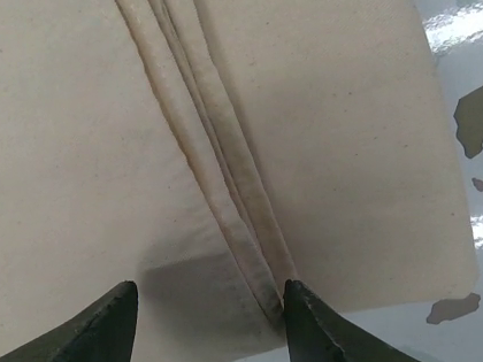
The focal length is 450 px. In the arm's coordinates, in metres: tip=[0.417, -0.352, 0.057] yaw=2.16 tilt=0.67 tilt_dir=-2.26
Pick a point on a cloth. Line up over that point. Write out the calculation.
Cloth: at (197, 116)
Going straight down, the gripper lands at: (212, 285)
Gap right in the image: about -0.003 m
Gap up in the image: about 0.055 m
Image right, in the arm's axes = (cos(yaw), sin(yaw)) = (cos(2.16), sin(2.16)) = (-0.556, 0.831)
Image up, in the arm's axes = (-sin(yaw), cos(yaw)) = (-0.831, -0.556)
Move = gap right * image right + gap up * image up = -0.003 * (-0.556, 0.831) + 0.055 * (-0.831, -0.556) = (-0.044, -0.033) m
New position = tip + move = (0.417, -0.352) + (-0.044, -0.033) = (0.373, -0.385) m
Distance to move = sqrt((-0.044)^2 + (-0.033)^2) = 0.055 m
Lined up before the move (within 0.02 m)? 0.055 >= 0.02, so no
